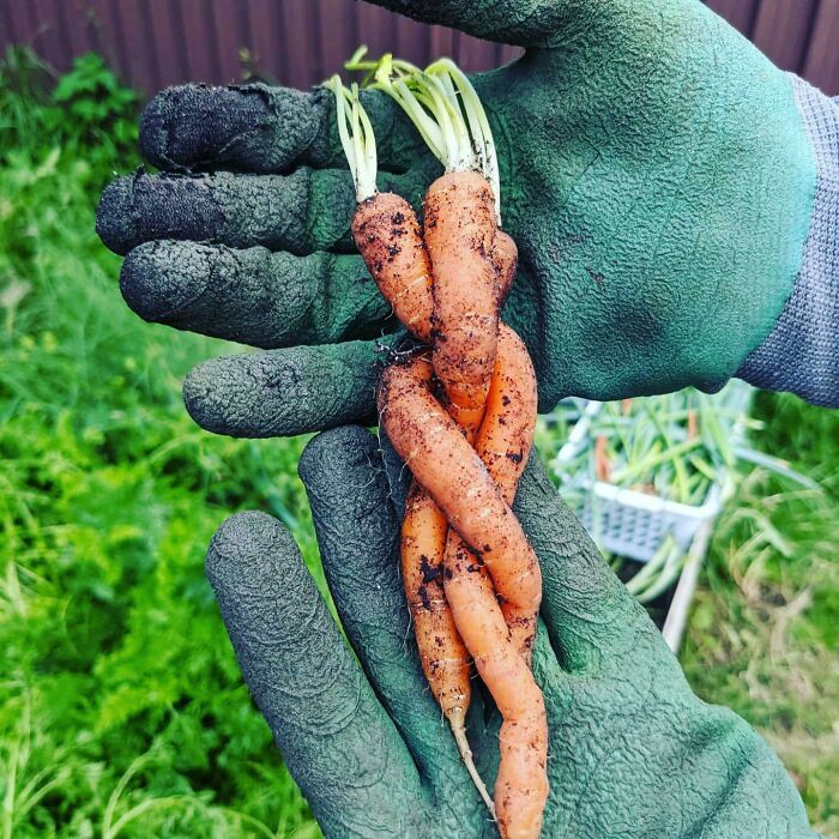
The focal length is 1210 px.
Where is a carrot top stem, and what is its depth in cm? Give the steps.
Location: (439, 112)
Edge pixels: (360, 47), (500, 186)
Size in pixels = √((500 − 360)² + (186 − 47)²) = 197 px
True size ≈ 4.9 cm
Depth = focal length × true size ÷ size in pixels = 1210 × 4.9 ÷ 197 = 30.1 cm
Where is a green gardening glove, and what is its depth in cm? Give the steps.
Location: (399, 724)
Edge pixels: (207, 571), (812, 834)
Size in pixels = √((812 − 207)² + (834 − 571)²) = 660 px
True size ≈ 14.9 cm
Depth = focal length × true size ÷ size in pixels = 1210 × 14.9 ÷ 660 = 27.3 cm
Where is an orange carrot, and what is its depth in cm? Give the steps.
Location: (469, 412)
Edge pixels: (409, 65), (517, 838)
Size in pixels = √((517 − 409)² + (838 − 65)²) = 781 px
True size ≈ 18.2 cm
Depth = focal length × true size ÷ size in pixels = 1210 × 18.2 ÷ 781 = 28.2 cm
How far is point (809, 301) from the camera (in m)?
0.299
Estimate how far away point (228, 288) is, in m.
0.276
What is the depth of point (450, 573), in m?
0.285
